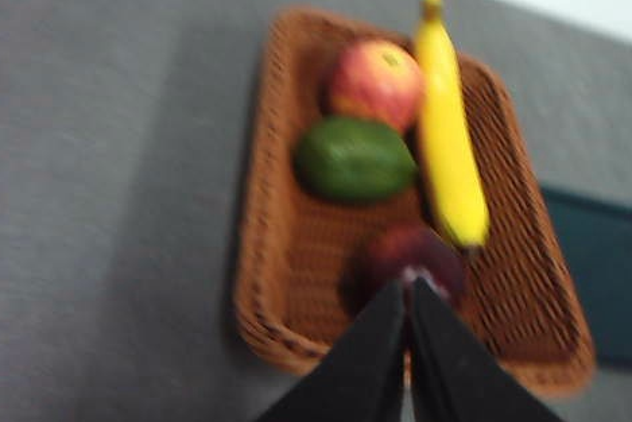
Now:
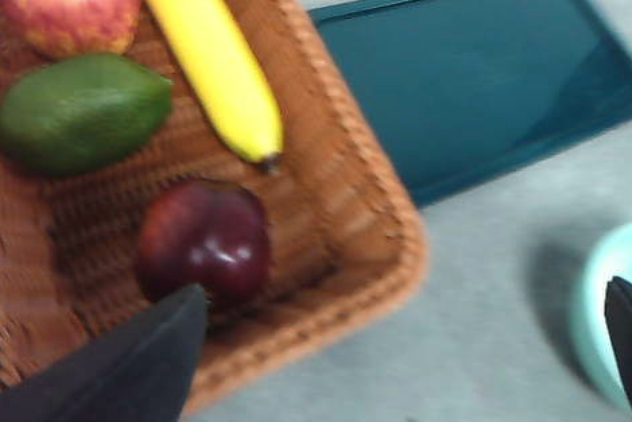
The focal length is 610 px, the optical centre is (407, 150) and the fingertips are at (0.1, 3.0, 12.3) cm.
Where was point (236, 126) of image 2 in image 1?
[455, 211]
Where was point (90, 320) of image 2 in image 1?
[292, 306]
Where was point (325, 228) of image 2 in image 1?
[490, 326]
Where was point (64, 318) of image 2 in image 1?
[281, 295]
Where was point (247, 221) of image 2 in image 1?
[454, 271]
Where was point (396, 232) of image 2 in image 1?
[569, 337]
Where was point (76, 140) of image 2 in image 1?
[350, 168]
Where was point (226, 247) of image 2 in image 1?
[433, 280]
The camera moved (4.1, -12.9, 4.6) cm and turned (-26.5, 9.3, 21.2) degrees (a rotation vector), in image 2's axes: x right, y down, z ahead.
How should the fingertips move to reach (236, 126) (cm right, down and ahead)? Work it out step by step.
Match in image 1: (455, 211)
Lens distortion: small
Without the rotation = (455, 211) rotated by (26.5, -9.3, -21.2) degrees = (321, -80)
Shift in y = -80 − 126 = -206 px
Pixels from centre = -80 − 150 = -230 px
Depth = (focal length × move down − pixels from centre × move ahead) / shift = (610 × (-12.9) − (-230) × 4.6) / (-206) = (-7869 − (-1058)) / (-206) = -6811 / (-206) = 33.1 cm
Right of the camera = (x − centre x) × depth / focal length = (236 − 407) × 33.1 / 610 = -9.3 cm
Down from the camera = (y − centre y) × depth / focal length = (126 − 150) × 33.1 / 610 = -1.3 cm
Offset = (right, down, depth) − fingertips = (-9.3, -1.3, 33.1) − (0.1, 3.0, 12.3) = (-9.4, -4.3, 20.8) cm
Would closing now pinch that exact spot? no
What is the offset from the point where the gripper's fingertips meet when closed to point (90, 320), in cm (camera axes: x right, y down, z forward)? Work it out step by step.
Match in image 1: (292, 306)
Lens distortion: small
Without the rotation = (292, 306) rotated by (26.5, -9.3, -21.2) degrees = (204, 76)
Shift in y = 76 − 320 = -244 px
Pixels from centre = 76 − 150 = -74 px
Depth = (focal length × move down − pixels from centre × move ahead) / shift = (610 × (-12.9) − (-74) × 4.6) / (-244) = (-7869 − (-340.4)) / (-244) = -7528.6 / (-244) = 30.9 cm
Right of the camera ≈ -15.9 cm
Down from the camera ≈ 8.5 cm
Offset = (right, down, depth) − fingertips = (-15.9, 8.5, 30.9) − (0.1, 3.0, 12.3) = (-16.0, 5.5, 18.6) cm
Would closing now pinch that exact spot? no
